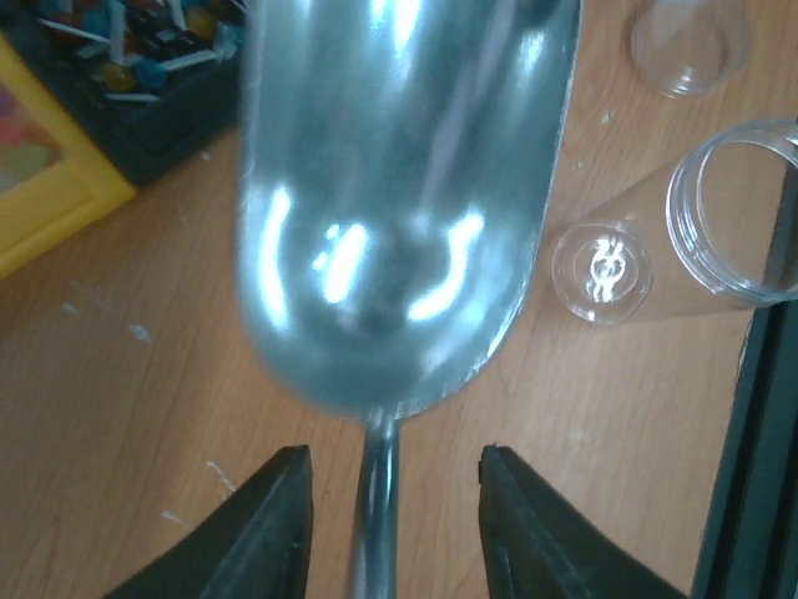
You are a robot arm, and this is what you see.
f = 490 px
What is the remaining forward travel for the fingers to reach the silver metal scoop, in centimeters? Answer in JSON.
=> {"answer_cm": 4.3}
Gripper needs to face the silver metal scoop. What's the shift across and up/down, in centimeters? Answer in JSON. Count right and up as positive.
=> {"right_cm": 0.1, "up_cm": 6.3}
